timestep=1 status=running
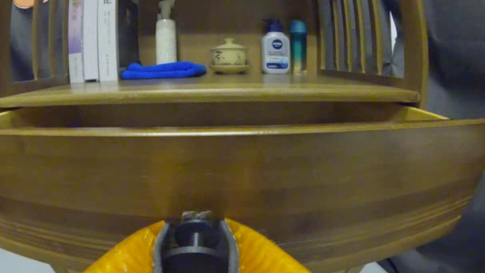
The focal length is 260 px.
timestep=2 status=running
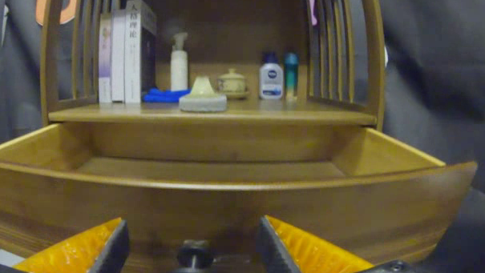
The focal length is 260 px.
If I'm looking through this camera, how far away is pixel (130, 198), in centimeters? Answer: The camera is 13.9 centimetres from pixel (130, 198).
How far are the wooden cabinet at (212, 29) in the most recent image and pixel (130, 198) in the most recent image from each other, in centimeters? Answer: roughly 63.7 centimetres
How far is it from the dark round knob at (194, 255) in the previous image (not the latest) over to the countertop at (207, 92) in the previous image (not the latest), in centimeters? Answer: Looks like 17.4 centimetres.
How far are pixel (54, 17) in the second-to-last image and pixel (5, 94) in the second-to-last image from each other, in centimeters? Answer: Looks like 20.2 centimetres.
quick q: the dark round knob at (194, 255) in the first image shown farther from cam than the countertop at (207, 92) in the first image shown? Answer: Nope
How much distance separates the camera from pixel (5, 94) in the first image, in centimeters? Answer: 23.0 centimetres, roughly.
